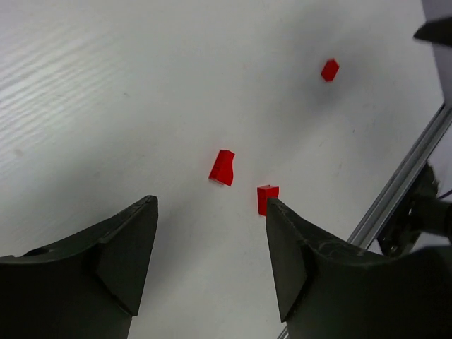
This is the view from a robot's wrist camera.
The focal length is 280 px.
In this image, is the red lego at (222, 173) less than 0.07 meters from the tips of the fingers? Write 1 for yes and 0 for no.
0
